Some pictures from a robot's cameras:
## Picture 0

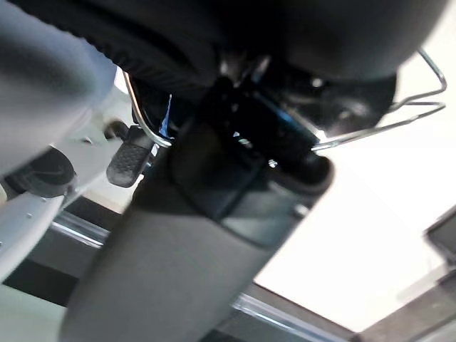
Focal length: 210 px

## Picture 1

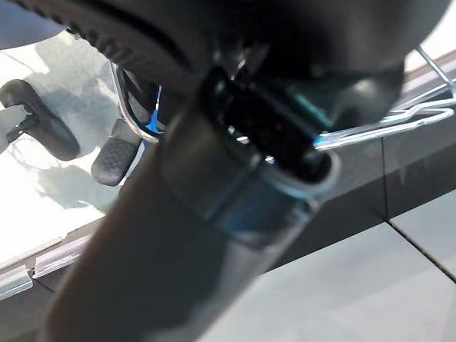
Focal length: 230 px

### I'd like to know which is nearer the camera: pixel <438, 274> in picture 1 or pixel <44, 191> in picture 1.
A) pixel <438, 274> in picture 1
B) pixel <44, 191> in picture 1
A

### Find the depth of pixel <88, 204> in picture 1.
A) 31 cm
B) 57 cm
B

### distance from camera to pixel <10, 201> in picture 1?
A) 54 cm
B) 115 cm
A

